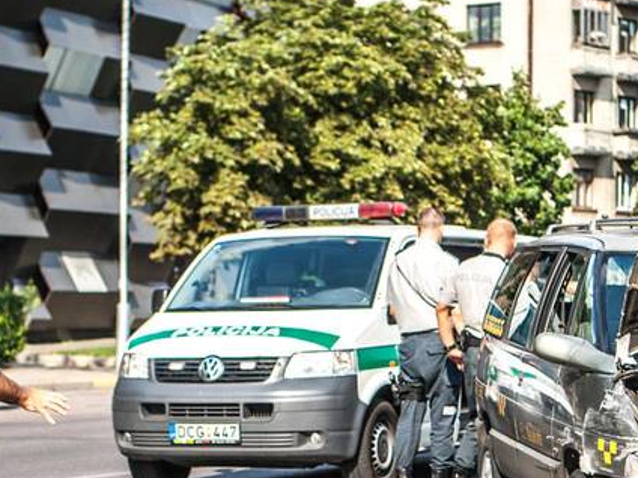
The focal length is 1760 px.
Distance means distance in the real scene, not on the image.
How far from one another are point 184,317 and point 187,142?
25472 mm

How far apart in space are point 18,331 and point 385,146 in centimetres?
1060

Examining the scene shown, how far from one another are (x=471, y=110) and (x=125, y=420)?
3254 cm

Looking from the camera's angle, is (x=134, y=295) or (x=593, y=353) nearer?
(x=593, y=353)

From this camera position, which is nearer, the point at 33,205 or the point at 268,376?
the point at 268,376

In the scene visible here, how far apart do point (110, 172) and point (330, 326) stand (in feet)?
133

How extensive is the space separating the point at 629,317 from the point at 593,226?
2.91m

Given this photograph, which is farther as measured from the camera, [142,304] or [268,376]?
[142,304]

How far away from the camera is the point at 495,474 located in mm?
10639

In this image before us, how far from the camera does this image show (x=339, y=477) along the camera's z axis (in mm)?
14609

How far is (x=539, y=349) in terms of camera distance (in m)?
9.39

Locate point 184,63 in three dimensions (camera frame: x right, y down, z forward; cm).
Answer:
(-302, -393, 4007)

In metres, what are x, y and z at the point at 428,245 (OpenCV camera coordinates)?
(0.78, 0.05, 12.60)

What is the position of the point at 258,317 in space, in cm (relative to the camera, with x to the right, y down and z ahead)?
(-45, 59, 1307)

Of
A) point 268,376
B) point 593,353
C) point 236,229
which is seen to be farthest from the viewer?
point 236,229

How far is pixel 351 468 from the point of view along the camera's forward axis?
1300 centimetres

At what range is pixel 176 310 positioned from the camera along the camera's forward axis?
44.6 ft

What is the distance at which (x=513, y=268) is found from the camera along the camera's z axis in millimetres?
11212

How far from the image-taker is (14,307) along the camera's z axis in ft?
116

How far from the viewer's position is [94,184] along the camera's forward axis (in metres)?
51.9

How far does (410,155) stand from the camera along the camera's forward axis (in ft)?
134

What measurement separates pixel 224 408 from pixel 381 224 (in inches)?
102

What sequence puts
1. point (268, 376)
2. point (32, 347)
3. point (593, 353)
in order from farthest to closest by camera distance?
point (32, 347) → point (268, 376) → point (593, 353)
